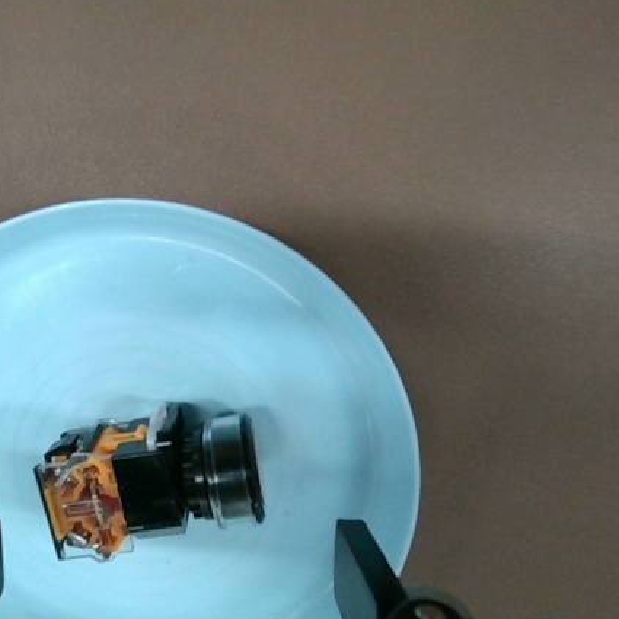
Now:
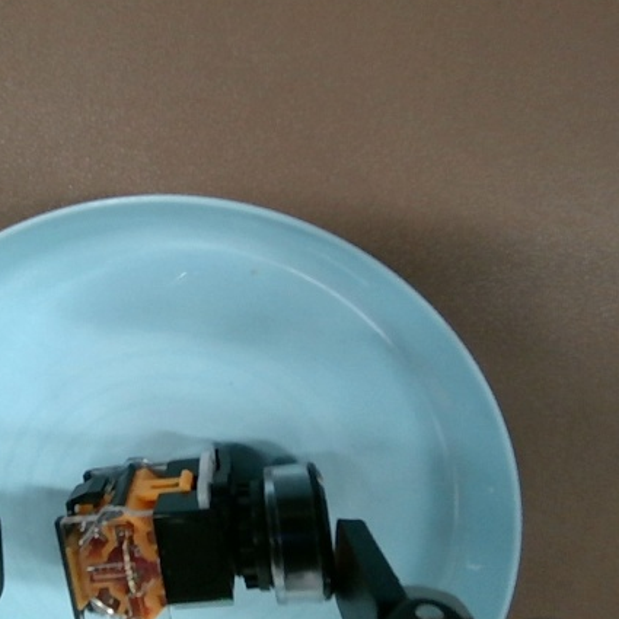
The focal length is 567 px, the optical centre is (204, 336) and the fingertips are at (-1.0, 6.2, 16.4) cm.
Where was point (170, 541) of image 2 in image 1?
[127, 479]
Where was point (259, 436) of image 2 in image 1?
[204, 395]
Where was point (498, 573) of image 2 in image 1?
[405, 499]
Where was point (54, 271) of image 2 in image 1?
[26, 266]
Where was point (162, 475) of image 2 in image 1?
[123, 430]
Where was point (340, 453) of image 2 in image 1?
[273, 407]
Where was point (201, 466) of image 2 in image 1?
[151, 418]
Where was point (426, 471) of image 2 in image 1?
[344, 418]
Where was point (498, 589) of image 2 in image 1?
[403, 511]
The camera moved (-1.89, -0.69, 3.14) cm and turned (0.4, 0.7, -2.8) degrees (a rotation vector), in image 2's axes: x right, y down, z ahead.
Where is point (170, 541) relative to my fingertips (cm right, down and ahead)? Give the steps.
Match in image 1: (127, 479)
Lens distortion: small
With the camera's turn undone = (127, 479) rotated by (-0.4, -0.7, 2.8) degrees = (113, 479)
Disparity in y = 479 - 541 = -62 px
Pixels from centre = 479 - 336 = 143 px
Depth = (focal length * move down - pixels from centre * move ahead) / disparity = (567 * (-0.69) - 143 * 3.14) / (-62) = (-391.23 - 449.02) / (-62) = -840.25 / (-62) = 13.6 cm
Right of the camera = (x - centre x) * depth / focal length = (170 - 204) * 13.6 / 567 = -0.8 cm
Down from the camera = (y - centre y) * depth / focal length = (541 - 336) * 13.6 / 567 = 4.9 cm
Offset = (right, down, depth) - fingertips = (-0.8, 4.9, 13.6) - (-1.0, 6.2, 16.4) = (0.2, -1.3, -2.8) cm
Between the fingers? maybe
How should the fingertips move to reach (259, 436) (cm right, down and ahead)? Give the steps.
Match in image 1: (204, 395)
Lens distortion: small
With the camera's turn undone = (204, 395) rotated by (-0.4, -0.7, 2.8) degrees = (194, 399)
Disparity in x = 194 - 259 = -65 px
Pixels from centre = 194 - 204 = -10 px
Depth = (focal length * move right - pixels from centre * move ahead) / disparity = (567 * (-1.89) - (-10) * 3.14) / (-65) = (-1071.63 - (-31.4)) / (-65) = -1040.23 / (-65) = 16.0 cm
Right of the camera = (x - centre x) * depth / focal length = (259 - 204) * 16.0 / 567 = 1.6 cm
Down from the camera = (y - centre y) * depth / focal length = (436 - 336) * 16.0 / 567 = 2.8 cm
Offset = (right, down, depth) - fingertips = (1.6, 2.8, 16.0) - (-1.0, 6.2, 16.4) = (2.6, -3.4, -0.4) cm
Between the fingers? no
